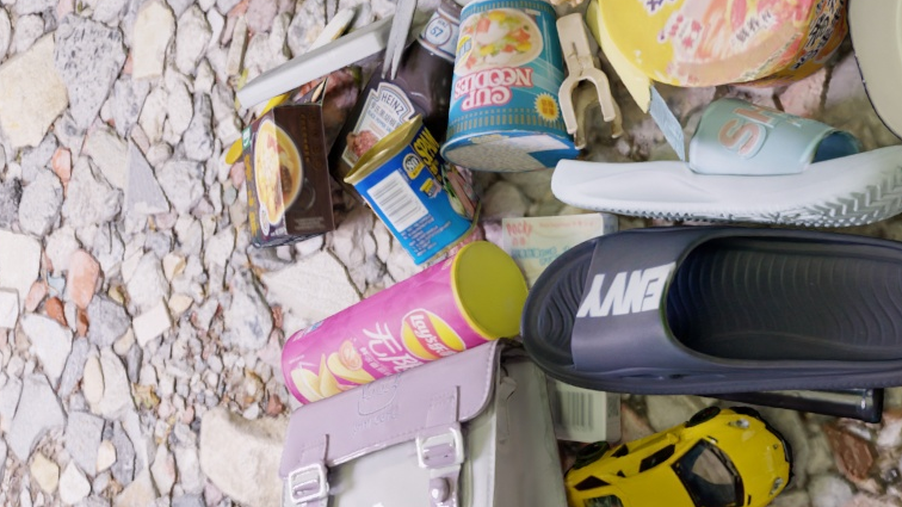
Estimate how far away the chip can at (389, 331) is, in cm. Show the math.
Edge pixels: (280, 361), (526, 281)
True size across the line of sight ≈ 19.3 cm
Size in the image = √((526 − 280)² + (361 − 281)²) = 259 px
Focal length ≈ 1090 px
Distance = focal length × true size ÷ size in the image = 1090 × 19.3 ÷ 259 = 81.2 cm
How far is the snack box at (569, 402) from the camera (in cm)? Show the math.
Edge pixels: (560, 214), (565, 441)
True size across the line of sight ≈ 16.0 cm
Size in the image = √((565 − 560)² + (441 − 214)²) = 227 px
Distance = focal length × true size ÷ size in the image = 1090 × 16.0 ÷ 227 = 76.8 cm
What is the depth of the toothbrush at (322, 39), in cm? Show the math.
Edge pixels: (355, 6), (229, 166)
True size across the line of sight ≈ 18.0 cm
Size in the image = √((355 − 229)² + (166 − 6)²) = 204 px
Distance = focal length × true size ÷ size in the image = 1090 × 18.0 ÷ 204 = 96.2 cm
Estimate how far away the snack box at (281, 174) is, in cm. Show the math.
Edge pixels: (282, 95), (293, 242)
True size across the line of sight ≈ 12.2 cm
Size in the image = √((293 − 282)² + (242 − 95)²) = 147 px
Distance = focal length × true size ÷ size in the image = 1090 × 12.2 ÷ 147 = 90.5 cm
